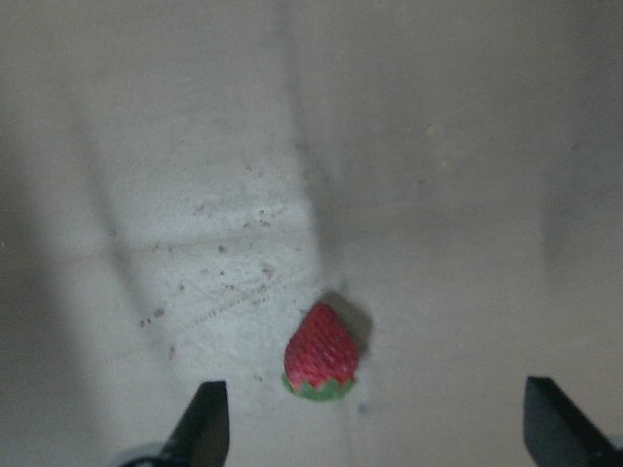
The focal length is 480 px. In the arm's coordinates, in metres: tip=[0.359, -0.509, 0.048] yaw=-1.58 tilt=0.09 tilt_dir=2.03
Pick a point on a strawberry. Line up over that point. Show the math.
Strawberry: pixel (321, 354)
Spot straight below the gripper: (374, 337)
Error right in the picture: about -0.021 m
Error up in the picture: about -0.001 m
Picture right, in the arm's axes = (cos(yaw), sin(yaw)) = (cos(-1.58), sin(-1.58)) = (-0.009, -1.000)
Picture up, in the arm's axes = (-sin(yaw), cos(yaw)) = (1.000, -0.009)
Move = error right * picture right + error up * picture up = -0.021 * (-0.009, -1.000) + (-0.001) * (1.000, -0.009) = (-0.001, 0.021) m
Goal = tip + move = (0.359, -0.509) + (-0.001, 0.021) = (0.358, -0.488) m
Distance to move = sqrt((-0.001)^2 + 0.021^2) = 0.021 m
Lined up already (within 0.02 m)? 0.021 >= 0.02, so no
